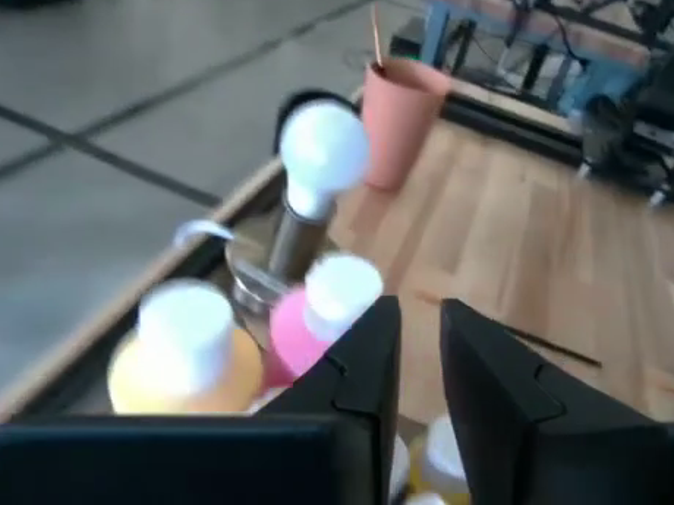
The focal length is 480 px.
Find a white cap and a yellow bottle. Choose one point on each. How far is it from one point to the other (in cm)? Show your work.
White cap: at (185, 313), depth ≈ 14.7 cm
Yellow bottle: at (185, 368), depth ≈ 14.4 cm
Gap in the image plane ≈ 1.6 cm
Depth gap = 14.7 - 14.4 = 0.3 cm
Straight-line distance = sqrt(gap in the image plane^2 + depth gap^2) = sqrt(1.6^2 + 0.3^2) = 1.6 cm
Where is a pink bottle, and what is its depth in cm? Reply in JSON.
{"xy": [321, 308], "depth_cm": 17.2}
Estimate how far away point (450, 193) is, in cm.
55.9
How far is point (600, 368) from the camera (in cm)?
39.8
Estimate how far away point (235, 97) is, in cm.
246.5
